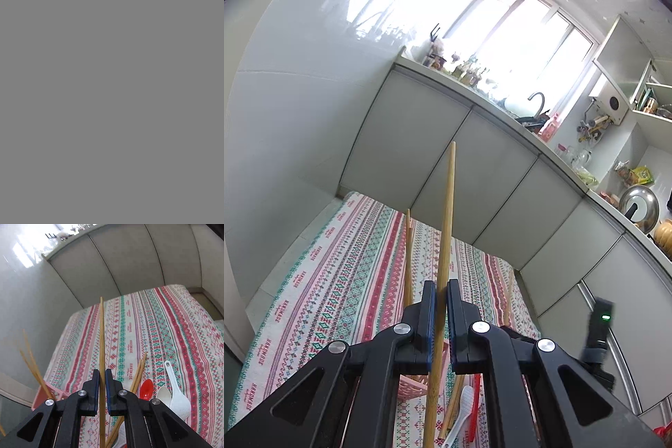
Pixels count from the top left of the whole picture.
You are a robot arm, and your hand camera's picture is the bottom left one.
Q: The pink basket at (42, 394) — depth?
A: roughly 16.1 centimetres
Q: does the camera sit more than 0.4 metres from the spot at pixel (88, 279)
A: yes
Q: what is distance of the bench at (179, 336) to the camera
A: roughly 23.7 centimetres
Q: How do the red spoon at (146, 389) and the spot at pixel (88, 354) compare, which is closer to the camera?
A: the red spoon at (146, 389)
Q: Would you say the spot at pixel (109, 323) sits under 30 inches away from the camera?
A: yes
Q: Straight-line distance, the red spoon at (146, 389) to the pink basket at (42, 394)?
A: roughly 21.6 centimetres
